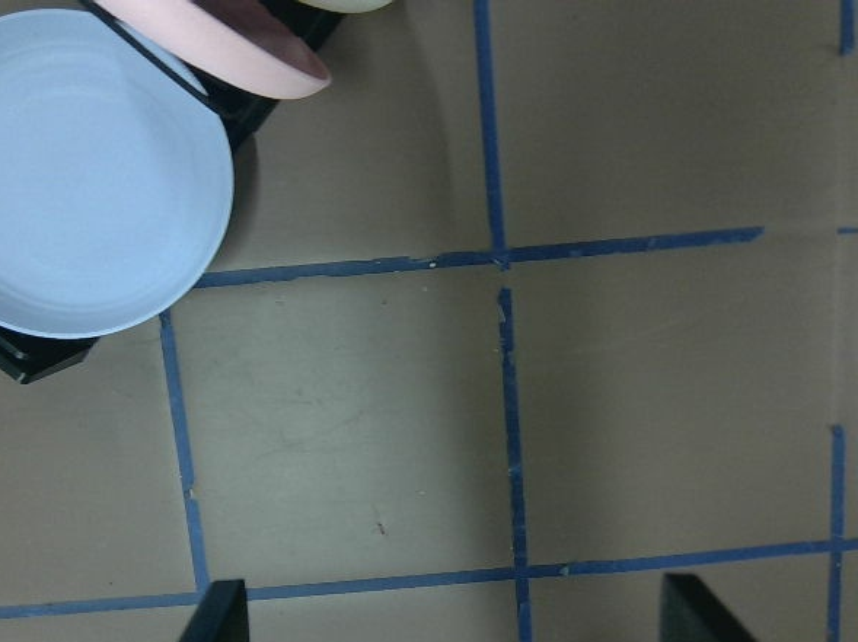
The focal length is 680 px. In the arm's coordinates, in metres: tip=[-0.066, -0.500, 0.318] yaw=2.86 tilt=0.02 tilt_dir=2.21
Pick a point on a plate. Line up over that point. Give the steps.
Plate: at (79, 173)
Going straight down, the gripper lands at: (407, 374)
Offset right in the picture ≈ -0.214 m
Offset up in the picture ≈ 0.143 m
Picture right, in the arm's axes = (cos(yaw), sin(yaw)) = (cos(2.86), sin(2.86)) = (-0.961, 0.278)
Picture up, in the arm's axes = (-sin(yaw), cos(yaw)) = (-0.278, -0.961)
Move = offset right × picture right + offset up × picture up = -0.214 × (-0.961, 0.278) + 0.143 × (-0.278, -0.961) = (0.166, -0.197) m
Goal = tip + move = (-0.066, -0.500) + (0.166, -0.197) = (0.100, -0.697) m
Distance to move = √(0.166² + (-0.197)²) = 0.258 m
Lined up before the move (within 0.02 m)? 0.258 ≥ 0.02, so no
